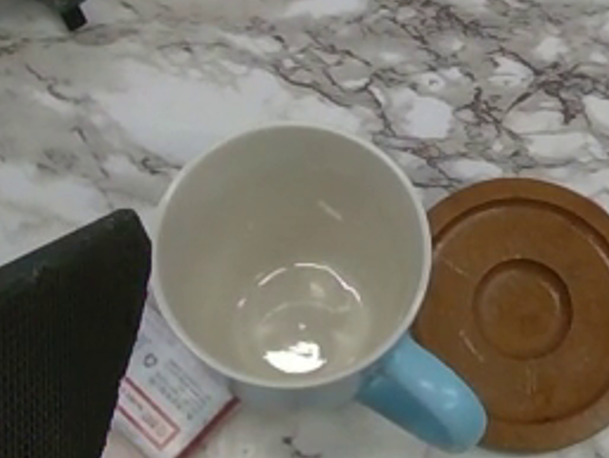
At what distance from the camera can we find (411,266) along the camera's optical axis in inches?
11.66

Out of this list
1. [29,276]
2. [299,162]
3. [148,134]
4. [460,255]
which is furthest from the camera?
[148,134]

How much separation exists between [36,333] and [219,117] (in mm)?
297

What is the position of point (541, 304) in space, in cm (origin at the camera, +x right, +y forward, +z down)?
(9.5, 37.0, 3.1)

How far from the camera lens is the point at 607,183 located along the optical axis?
392mm

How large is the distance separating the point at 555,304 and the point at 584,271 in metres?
0.018

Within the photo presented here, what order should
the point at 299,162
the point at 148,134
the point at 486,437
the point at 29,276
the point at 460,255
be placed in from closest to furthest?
the point at 29,276
the point at 299,162
the point at 486,437
the point at 460,255
the point at 148,134

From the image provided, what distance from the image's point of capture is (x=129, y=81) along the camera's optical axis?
41.5 cm

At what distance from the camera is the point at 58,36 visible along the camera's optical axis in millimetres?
424

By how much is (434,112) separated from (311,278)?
92mm

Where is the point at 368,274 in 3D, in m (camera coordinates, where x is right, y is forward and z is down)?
(0.025, 0.357, 0.017)

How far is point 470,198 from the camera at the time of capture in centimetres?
38.1

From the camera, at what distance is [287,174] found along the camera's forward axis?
0.315 m

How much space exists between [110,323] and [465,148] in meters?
0.280

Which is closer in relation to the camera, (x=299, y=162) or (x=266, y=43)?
(x=299, y=162)

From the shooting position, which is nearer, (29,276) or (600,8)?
(29,276)

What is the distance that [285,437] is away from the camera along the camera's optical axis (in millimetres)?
365

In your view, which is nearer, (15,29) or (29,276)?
(29,276)

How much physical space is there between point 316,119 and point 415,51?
2.22 inches

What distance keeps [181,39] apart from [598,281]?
210 mm

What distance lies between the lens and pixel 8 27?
1.398 feet

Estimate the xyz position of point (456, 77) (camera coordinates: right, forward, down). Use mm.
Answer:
(68, 411, -68)

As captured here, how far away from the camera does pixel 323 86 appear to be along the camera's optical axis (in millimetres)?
412
